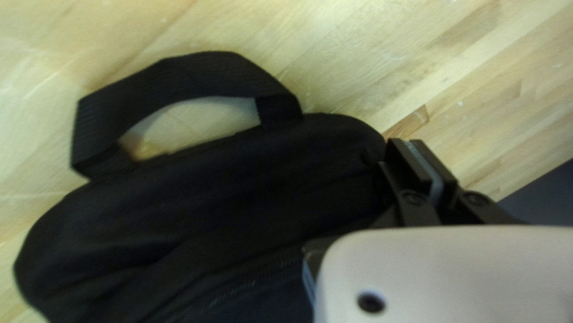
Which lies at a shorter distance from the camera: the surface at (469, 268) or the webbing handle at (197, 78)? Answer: surface at (469, 268)
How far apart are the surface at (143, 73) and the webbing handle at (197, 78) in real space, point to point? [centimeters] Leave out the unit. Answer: 2.3
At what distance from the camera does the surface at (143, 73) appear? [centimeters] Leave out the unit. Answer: 13.9
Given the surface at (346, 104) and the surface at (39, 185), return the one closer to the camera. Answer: surface at (39, 185)
